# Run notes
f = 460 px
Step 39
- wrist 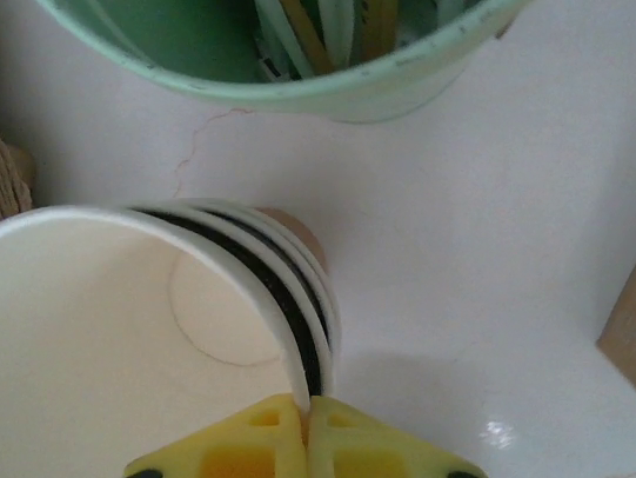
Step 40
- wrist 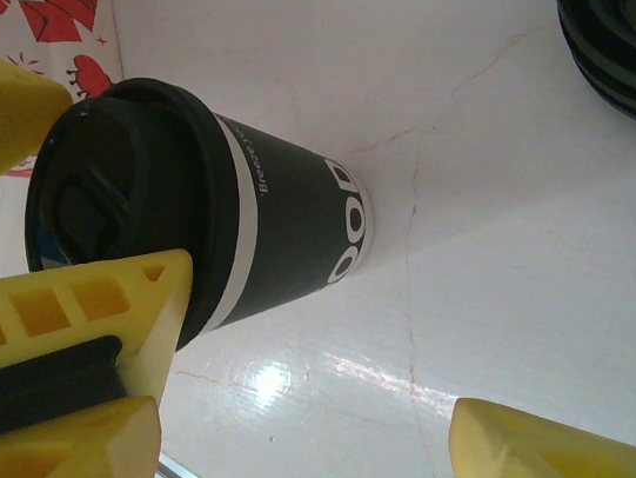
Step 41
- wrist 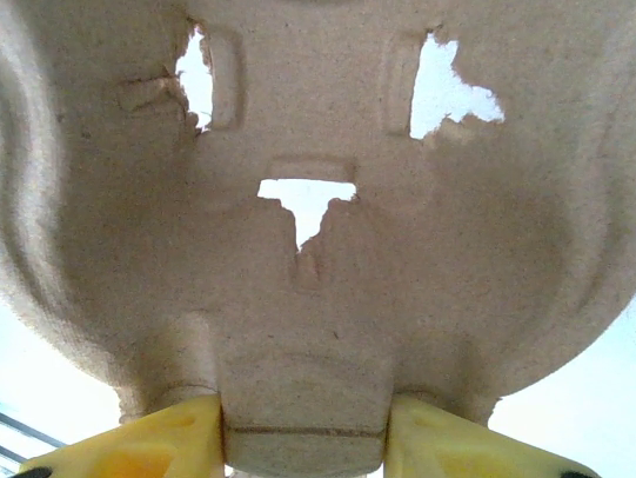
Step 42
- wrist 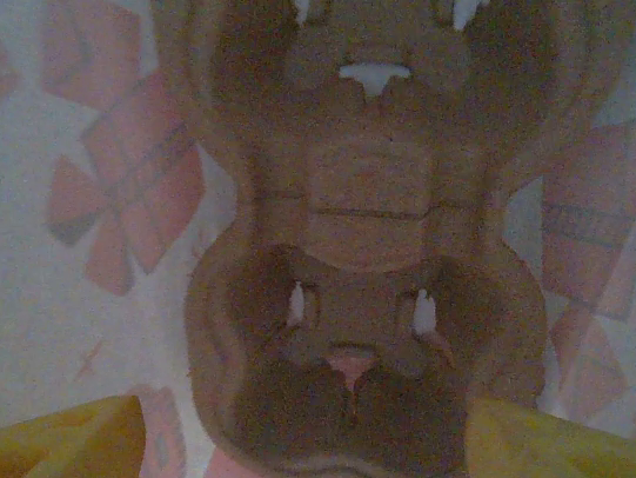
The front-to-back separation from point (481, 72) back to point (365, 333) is 5 centimetres.
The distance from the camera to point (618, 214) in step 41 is 7 centimetres.
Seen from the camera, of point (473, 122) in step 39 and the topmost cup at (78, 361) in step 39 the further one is point (473, 122) in step 39.
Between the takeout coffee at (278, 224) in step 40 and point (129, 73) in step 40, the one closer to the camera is the takeout coffee at (278, 224) in step 40.
